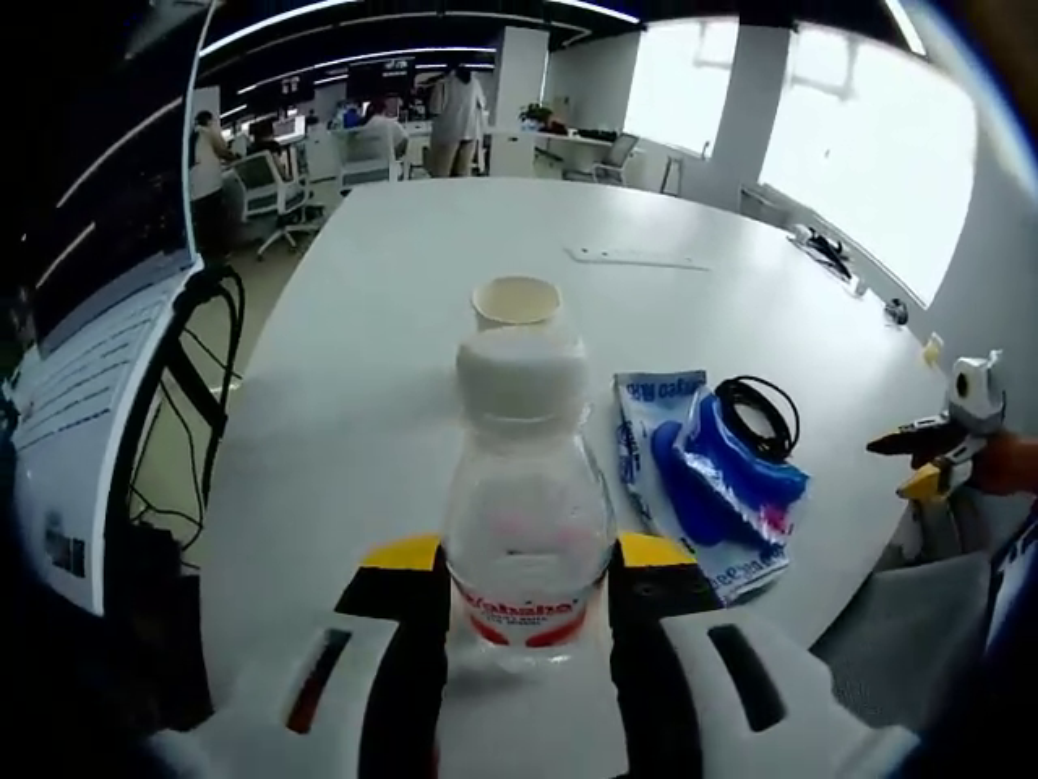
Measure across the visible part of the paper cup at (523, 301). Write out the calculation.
Actual size ≈ 7.0 cm
Edges: (472, 301), (560, 301)
Size in the image = 560 − 472 = 88 px
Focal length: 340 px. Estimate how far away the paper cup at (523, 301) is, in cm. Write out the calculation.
Distance = focal length × actual size / size in the image = 340 × 7.0 / 88 = 27.0 cm
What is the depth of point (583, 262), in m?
0.501
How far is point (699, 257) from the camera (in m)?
0.614
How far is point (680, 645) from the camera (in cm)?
4.8
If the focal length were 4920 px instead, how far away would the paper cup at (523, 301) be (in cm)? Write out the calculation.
Distance = focal length × actual size / size in the image = 4920 × 7.0 / 88 = 391.4 cm
